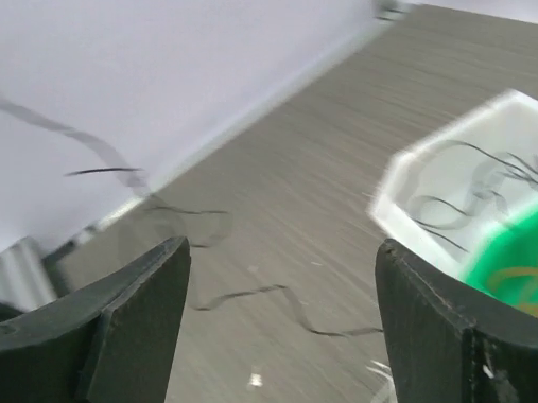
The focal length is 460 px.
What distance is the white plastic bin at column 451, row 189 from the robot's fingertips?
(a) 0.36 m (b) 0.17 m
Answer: (a) 0.36 m
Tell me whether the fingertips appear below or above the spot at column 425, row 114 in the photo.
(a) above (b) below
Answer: (b) below
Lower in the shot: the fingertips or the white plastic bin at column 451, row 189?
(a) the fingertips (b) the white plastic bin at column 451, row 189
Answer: (a) the fingertips
